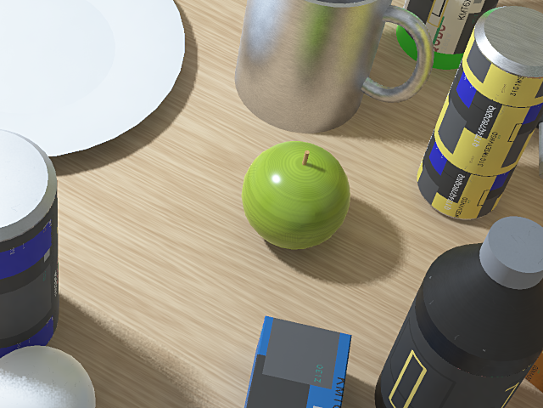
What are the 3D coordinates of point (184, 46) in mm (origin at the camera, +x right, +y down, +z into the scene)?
(-56, -101, 722)

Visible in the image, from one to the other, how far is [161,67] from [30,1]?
10.7cm

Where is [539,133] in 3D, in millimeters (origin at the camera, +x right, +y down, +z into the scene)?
(174, -46, 730)

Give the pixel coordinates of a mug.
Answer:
[320,59]

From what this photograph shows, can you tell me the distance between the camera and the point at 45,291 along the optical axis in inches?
21.68

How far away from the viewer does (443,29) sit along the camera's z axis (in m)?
0.736

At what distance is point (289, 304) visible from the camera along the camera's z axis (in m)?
0.633

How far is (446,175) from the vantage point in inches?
25.99

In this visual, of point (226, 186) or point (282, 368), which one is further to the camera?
point (226, 186)

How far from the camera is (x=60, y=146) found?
0.659 meters

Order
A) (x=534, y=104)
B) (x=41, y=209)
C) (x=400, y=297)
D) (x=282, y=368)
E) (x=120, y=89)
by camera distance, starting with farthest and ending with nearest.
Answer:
(x=120, y=89)
(x=400, y=297)
(x=534, y=104)
(x=282, y=368)
(x=41, y=209)

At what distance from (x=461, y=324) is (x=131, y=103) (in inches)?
10.93

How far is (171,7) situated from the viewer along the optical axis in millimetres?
742

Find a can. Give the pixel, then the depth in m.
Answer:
(486, 115), 0.612 m

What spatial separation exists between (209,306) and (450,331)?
0.541 ft

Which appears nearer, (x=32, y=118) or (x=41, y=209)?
(x=41, y=209)

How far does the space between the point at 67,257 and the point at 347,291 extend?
0.160 m

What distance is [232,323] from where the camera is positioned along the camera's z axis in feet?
2.035

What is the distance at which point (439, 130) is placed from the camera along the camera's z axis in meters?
0.654
